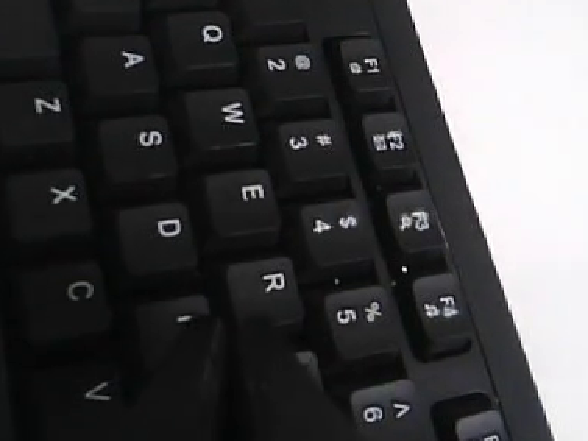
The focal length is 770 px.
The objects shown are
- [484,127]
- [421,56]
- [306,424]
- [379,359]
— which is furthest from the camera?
[484,127]

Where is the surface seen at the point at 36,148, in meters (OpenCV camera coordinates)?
(-0.050, -0.014, 0.145)

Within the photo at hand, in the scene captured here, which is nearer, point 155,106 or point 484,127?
point 155,106

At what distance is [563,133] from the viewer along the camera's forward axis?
0.747 feet

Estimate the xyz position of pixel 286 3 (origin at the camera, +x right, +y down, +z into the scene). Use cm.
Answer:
(-0.2, -5.0, 17.7)

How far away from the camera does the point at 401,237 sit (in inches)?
6.65

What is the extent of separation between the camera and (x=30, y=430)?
131 millimetres

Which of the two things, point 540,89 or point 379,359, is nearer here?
point 379,359

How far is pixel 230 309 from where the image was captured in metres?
0.149

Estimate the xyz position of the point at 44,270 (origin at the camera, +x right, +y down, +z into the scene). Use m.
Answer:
(-0.046, 0.009, 0.138)

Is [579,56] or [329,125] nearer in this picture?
[329,125]

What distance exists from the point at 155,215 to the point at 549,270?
11.3cm

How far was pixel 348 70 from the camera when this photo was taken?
0.178 metres

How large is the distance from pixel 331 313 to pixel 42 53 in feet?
0.258

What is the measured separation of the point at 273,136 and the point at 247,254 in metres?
0.027

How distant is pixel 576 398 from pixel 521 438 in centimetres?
4.1

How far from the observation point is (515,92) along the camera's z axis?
0.740 ft

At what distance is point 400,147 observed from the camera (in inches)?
6.96

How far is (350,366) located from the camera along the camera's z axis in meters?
0.157

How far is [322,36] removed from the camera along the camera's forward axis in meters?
0.182

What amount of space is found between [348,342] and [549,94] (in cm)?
11.5

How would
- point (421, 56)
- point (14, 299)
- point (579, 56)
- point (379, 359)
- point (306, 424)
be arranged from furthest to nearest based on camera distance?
point (579, 56) > point (421, 56) > point (379, 359) > point (14, 299) > point (306, 424)
